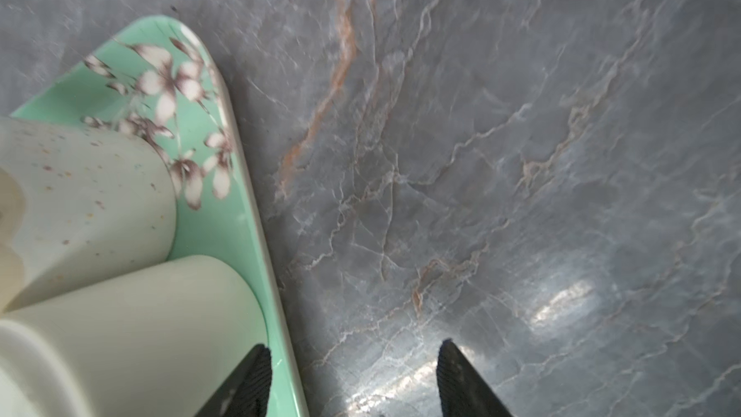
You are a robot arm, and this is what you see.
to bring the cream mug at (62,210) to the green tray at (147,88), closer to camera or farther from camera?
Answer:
farther
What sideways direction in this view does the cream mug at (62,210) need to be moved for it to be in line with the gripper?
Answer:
right
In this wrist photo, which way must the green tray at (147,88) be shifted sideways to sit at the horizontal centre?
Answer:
right
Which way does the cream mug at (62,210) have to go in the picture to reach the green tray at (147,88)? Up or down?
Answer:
up
